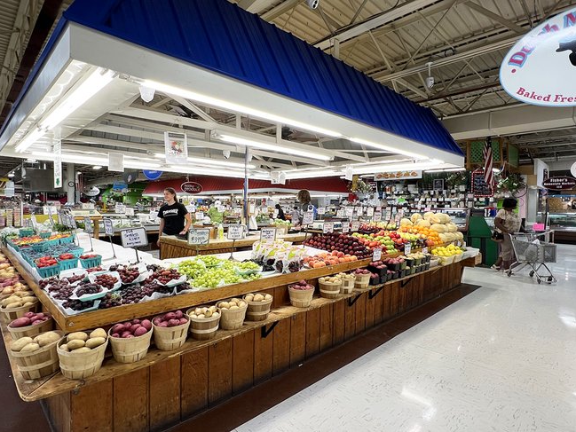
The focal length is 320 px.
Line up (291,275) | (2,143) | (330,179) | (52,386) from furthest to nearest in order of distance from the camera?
(330,179), (2,143), (291,275), (52,386)

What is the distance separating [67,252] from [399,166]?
5721 millimetres

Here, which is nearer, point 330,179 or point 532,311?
point 532,311

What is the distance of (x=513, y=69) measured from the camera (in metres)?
3.40

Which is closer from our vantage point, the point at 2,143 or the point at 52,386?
the point at 52,386

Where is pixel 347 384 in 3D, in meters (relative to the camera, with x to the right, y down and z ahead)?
(0.58, 1.63, 3.08)

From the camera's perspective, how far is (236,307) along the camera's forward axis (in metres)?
2.73

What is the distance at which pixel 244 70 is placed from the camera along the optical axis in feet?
8.41

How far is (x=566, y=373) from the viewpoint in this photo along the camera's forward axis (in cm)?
333

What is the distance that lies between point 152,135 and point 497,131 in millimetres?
8242

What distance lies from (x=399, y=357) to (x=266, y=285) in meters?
1.80

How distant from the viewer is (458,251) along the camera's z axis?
645cm

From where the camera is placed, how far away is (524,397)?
2892 mm

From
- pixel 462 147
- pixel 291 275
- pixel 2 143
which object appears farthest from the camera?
pixel 462 147

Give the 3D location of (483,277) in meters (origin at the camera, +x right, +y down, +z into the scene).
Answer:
(4.78, 1.50, 7.75)

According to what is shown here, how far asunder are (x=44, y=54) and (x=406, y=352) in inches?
173

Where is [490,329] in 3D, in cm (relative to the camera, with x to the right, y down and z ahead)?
(287, 161, 449)

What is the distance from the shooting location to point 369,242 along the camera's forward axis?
5019mm

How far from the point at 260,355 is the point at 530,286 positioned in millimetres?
6696

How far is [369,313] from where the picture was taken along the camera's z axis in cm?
450

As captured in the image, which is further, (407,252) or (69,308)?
(407,252)

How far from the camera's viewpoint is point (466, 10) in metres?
5.25

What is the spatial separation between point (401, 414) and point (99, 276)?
2688mm
